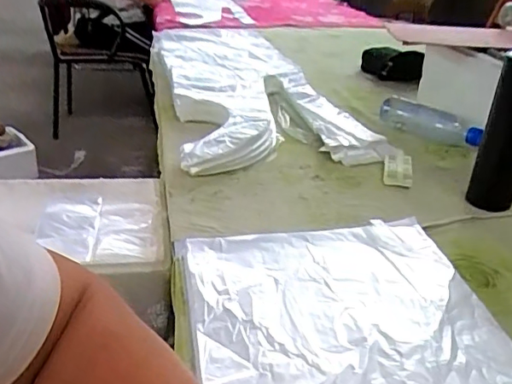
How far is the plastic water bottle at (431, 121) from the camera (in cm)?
99.5
